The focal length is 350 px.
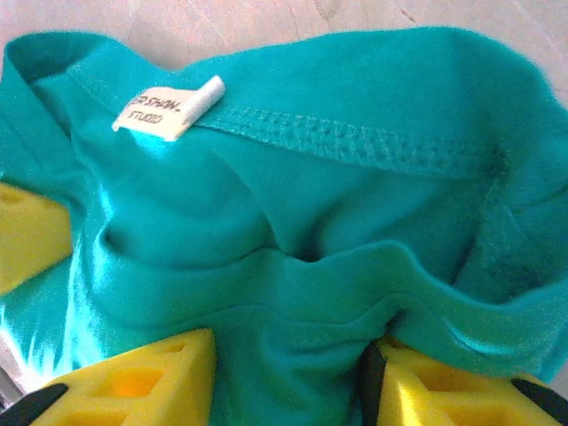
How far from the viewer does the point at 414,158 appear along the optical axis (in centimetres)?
7.5

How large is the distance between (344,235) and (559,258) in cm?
3.9

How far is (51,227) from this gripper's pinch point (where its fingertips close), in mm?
101

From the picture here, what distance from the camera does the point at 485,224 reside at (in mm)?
72

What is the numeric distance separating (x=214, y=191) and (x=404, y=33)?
5.9 cm

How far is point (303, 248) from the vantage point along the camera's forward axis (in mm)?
81

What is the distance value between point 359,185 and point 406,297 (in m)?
0.026

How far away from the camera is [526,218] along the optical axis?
0.213 ft

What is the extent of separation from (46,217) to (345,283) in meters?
0.117

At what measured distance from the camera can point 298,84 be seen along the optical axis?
86mm

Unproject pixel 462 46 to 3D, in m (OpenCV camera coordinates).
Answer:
(0.041, -0.038, 0.078)

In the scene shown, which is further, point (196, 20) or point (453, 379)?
point (196, 20)

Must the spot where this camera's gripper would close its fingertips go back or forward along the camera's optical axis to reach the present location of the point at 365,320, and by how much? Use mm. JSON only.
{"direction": "back", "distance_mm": 20}

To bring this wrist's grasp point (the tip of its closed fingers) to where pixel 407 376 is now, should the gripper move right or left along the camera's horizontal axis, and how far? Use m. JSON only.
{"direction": "right", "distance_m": 0.022}

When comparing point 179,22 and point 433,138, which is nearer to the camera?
point 433,138

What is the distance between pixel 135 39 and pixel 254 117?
108 mm

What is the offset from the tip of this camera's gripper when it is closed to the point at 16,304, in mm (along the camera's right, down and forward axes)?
(-103, 0, 40)

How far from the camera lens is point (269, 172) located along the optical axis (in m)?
0.081

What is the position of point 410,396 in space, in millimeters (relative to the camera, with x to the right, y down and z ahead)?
(22, 31, 59)

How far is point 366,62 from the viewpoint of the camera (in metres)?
0.083

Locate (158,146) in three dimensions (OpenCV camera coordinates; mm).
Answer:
(-33, -18, 95)

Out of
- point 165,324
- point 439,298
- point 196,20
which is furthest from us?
point 196,20

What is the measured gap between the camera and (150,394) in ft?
0.198

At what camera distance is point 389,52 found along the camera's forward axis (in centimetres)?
8.2

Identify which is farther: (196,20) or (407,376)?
(196,20)

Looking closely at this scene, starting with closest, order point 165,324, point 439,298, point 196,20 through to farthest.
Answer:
point 439,298
point 165,324
point 196,20
